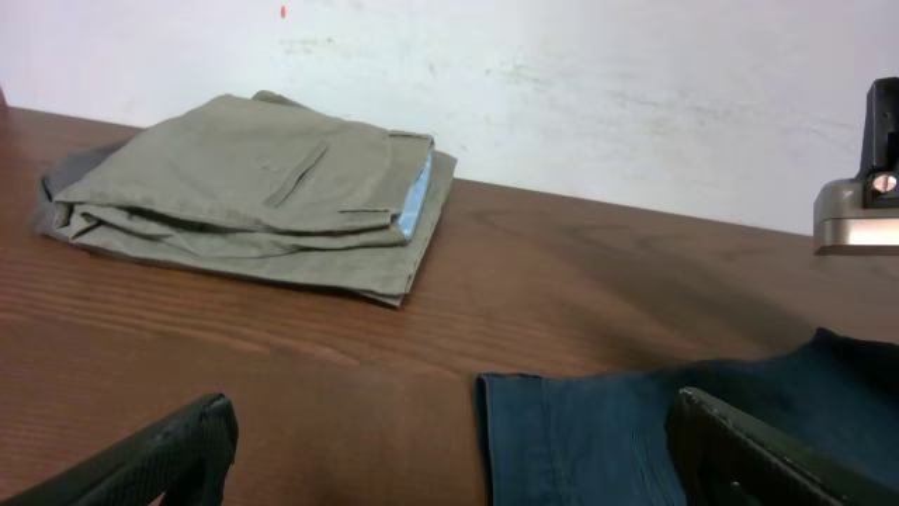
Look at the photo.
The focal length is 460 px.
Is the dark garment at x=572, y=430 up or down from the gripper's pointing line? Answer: Down.
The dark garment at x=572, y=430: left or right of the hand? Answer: Right.
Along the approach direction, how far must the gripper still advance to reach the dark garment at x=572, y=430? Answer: 14.0 cm.
